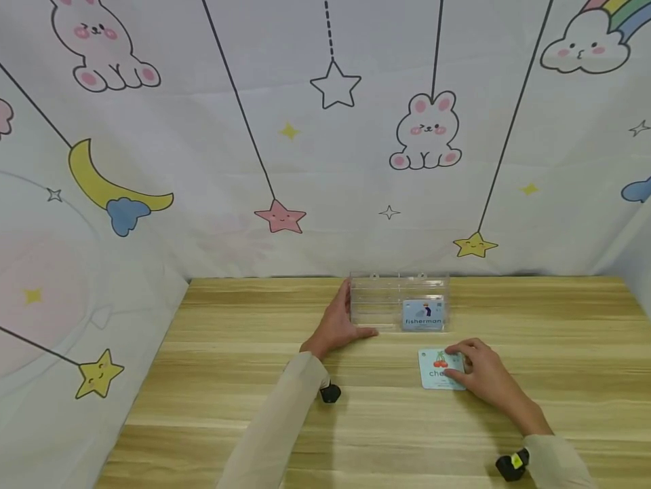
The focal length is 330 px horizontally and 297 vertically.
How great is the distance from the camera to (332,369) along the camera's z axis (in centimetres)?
64.7

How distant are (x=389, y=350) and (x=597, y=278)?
1.678ft

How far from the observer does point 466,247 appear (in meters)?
0.703

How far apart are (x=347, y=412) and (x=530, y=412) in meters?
0.290

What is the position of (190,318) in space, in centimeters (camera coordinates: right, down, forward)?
(-30.2, 18.4, 76.3)

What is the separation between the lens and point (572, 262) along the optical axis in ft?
2.255

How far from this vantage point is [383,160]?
554 mm

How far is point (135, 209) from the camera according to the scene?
0.668 meters

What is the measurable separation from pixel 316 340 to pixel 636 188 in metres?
0.622

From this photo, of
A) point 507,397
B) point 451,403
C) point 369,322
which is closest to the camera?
point 507,397

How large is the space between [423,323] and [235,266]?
0.451m

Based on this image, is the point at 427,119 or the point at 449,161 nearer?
the point at 427,119

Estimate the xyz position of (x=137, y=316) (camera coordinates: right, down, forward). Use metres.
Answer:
(-0.364, 0.155, 0.666)

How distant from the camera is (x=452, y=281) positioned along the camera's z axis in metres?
0.762

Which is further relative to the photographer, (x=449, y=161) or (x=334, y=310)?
(x=334, y=310)

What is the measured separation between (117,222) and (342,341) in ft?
1.576

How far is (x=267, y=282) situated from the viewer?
80.6 centimetres

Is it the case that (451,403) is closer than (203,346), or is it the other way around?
(451,403)

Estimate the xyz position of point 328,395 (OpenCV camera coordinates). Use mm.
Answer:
(5, 278, 554)

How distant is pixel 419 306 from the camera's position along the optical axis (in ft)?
2.118

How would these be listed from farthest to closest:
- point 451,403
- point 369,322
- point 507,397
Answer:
point 369,322, point 451,403, point 507,397

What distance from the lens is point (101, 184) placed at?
0.603 meters

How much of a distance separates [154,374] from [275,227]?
39.7 cm
